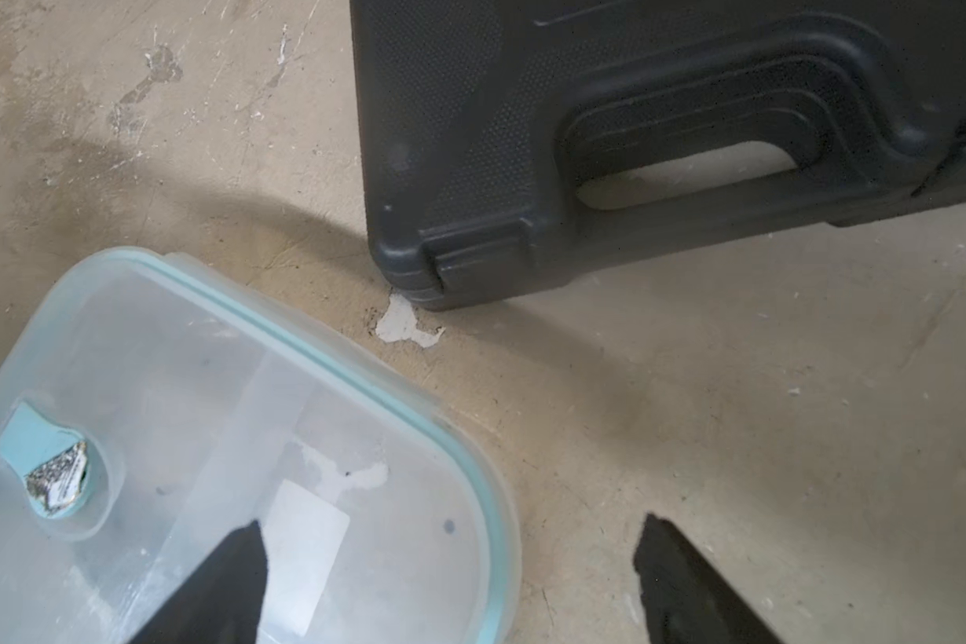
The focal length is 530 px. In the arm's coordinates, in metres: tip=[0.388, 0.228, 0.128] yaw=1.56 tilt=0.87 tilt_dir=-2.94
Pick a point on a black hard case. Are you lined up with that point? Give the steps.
Black hard case: pixel (716, 31)
Going straight down, the gripper lands at: (524, 519)
Offset right in the picture ≈ 0.077 m
Offset up in the picture ≈ 0.139 m
Picture right, in the arm's axes = (cos(yaw), sin(yaw)) = (cos(1.56), sin(1.56)) = (0.011, 1.000)
Picture up, in the arm's axes = (-sin(yaw), cos(yaw)) = (-1.000, 0.011)
Move = offset right × picture right + offset up × picture up = 0.077 × (0.011, 1.000) + 0.139 × (-1.000, 0.011) = (-0.138, 0.079) m
New position = tip + move = (0.388, 0.228) + (-0.138, 0.079) = (0.250, 0.307) m
Length of the move = √((-0.138)² + 0.079²) = 0.159 m
Lined up (within 0.02 m)? 0.159 ≥ 0.02, so no
